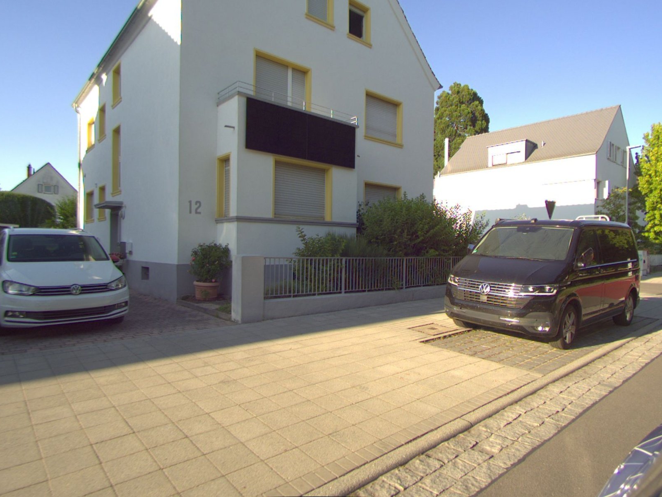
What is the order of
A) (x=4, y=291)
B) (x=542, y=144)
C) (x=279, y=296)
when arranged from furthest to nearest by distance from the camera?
(x=542, y=144), (x=279, y=296), (x=4, y=291)

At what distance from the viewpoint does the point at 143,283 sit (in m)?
11.2

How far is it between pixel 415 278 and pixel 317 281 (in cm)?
317

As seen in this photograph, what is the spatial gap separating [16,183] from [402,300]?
2351 inches

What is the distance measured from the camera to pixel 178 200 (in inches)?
369

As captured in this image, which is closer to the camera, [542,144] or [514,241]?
[514,241]

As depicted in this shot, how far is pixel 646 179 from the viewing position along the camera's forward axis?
31192mm

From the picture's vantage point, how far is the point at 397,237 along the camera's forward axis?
10.3m

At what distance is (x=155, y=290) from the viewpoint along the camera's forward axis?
10459mm

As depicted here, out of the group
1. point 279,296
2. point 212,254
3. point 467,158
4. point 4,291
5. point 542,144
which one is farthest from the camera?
point 467,158

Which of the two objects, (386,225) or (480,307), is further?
(386,225)

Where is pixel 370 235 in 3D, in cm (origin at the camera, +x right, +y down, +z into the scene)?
(99, -30, 1045)

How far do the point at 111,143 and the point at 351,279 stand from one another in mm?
9925

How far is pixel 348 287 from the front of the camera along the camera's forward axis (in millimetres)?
9167

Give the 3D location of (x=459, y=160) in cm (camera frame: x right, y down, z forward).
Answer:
(1152, -755, 3721)

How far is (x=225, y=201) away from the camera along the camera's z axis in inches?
396

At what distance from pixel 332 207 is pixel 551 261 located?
19.8 feet

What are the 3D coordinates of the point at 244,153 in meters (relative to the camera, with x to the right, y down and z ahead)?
(-2.00, -2.09, 9.36)

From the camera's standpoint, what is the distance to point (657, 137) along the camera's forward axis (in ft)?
106

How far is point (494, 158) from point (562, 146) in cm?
483

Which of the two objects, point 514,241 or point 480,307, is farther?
point 514,241

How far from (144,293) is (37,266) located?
4870 mm

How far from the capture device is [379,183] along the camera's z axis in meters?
14.0
